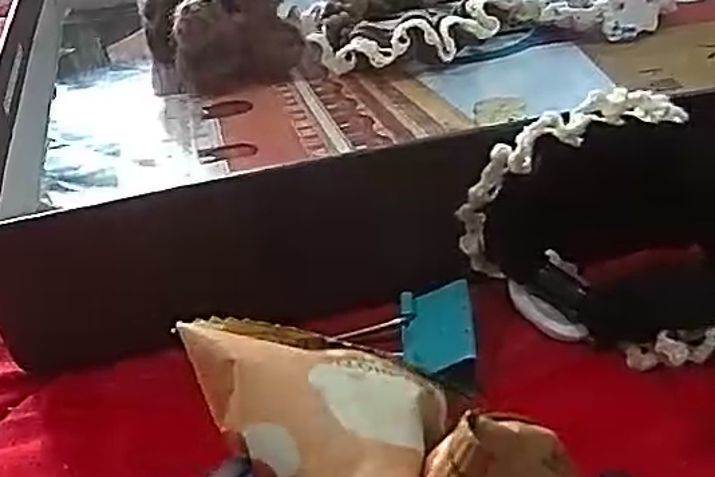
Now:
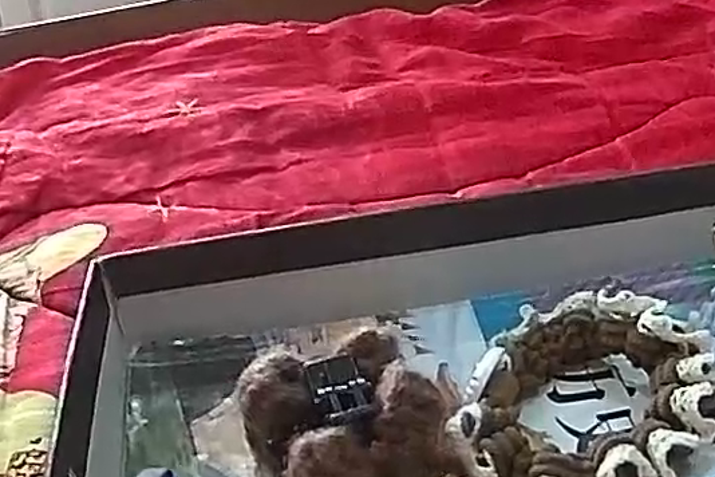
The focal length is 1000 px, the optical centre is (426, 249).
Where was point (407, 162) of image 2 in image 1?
out of view
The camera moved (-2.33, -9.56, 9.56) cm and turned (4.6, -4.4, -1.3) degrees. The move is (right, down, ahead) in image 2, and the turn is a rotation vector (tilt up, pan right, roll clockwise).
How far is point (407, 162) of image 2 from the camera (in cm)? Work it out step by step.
In image 1: out of view, so can't triangulate
Depth: about 40.8 cm
